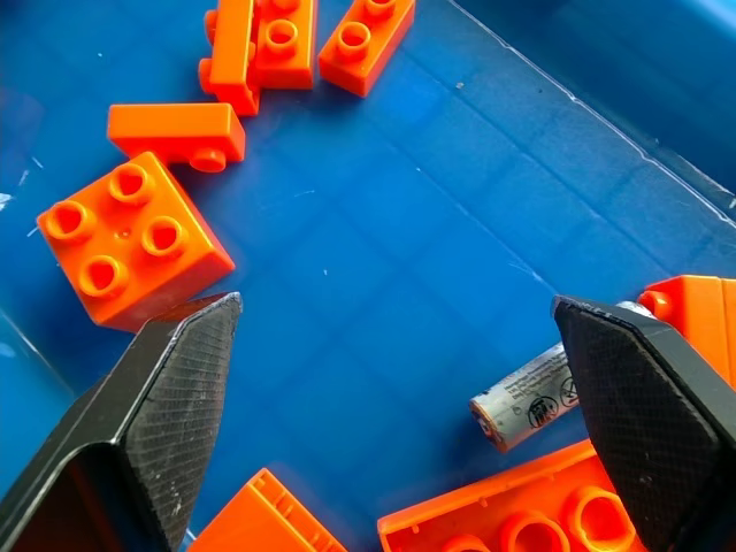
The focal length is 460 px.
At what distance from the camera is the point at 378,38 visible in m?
0.134

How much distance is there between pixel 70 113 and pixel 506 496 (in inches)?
6.13

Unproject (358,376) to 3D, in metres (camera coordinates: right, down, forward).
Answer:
(-0.001, 0.025, 0.113)

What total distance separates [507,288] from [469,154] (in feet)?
0.135

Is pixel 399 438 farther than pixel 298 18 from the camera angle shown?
No

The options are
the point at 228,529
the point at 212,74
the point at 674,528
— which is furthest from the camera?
the point at 212,74

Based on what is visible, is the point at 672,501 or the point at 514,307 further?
the point at 514,307

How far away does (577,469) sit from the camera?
0.098m

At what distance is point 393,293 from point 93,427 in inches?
3.02

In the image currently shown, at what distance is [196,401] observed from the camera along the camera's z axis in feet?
0.249

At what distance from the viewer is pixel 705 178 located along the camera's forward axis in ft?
0.428

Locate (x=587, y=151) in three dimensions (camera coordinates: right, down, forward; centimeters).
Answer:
(6.6, -3.7, 13.4)

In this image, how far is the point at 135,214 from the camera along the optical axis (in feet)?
0.347

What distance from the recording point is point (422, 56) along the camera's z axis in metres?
0.141

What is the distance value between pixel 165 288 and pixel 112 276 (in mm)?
12

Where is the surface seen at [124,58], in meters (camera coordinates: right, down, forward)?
(-0.072, -0.066, 0.137)

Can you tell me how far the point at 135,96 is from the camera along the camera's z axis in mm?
134

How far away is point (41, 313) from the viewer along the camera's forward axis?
119 mm

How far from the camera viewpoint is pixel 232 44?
0.403ft

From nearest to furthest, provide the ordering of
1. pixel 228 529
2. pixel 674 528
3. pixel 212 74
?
pixel 674 528, pixel 228 529, pixel 212 74

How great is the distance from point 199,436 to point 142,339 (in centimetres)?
2.0

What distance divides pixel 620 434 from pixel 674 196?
0.086 metres
